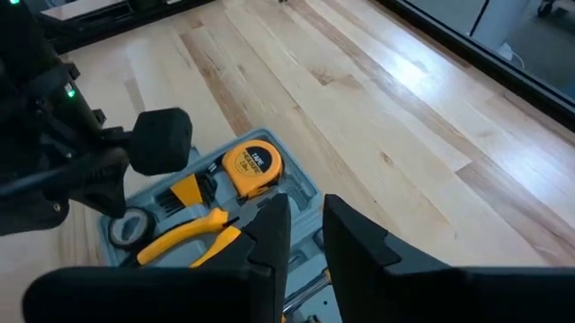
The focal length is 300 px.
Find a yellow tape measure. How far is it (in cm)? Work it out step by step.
Location: (252, 162)
Opposite edges: (232, 179), (279, 152)
Size in pixels = √((279 - 232)² + (179 - 152)²) = 54 px
True size ≈ 5.7 cm
Distance from the camera = focal length × true size / size in pixels = 300 × 5.7 / 54 = 31.7 cm
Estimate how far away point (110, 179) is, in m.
0.232
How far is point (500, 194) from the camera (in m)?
0.298
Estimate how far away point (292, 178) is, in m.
0.309
